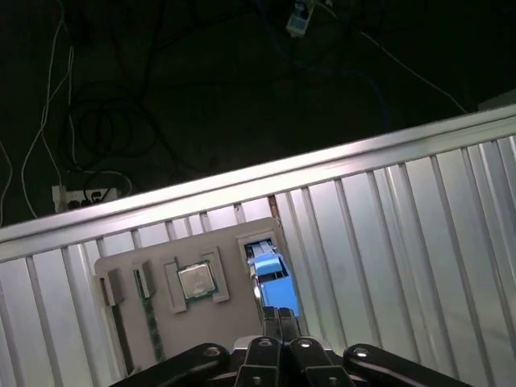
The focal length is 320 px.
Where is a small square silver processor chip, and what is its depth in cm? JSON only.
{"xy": [195, 280], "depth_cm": 33.9}
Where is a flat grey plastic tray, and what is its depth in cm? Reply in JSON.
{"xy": [218, 323], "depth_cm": 34.9}
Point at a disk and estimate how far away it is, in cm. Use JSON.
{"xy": [273, 270], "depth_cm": 20.2}
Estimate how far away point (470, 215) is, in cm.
37.7
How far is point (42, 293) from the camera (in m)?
0.351
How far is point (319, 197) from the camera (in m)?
0.369
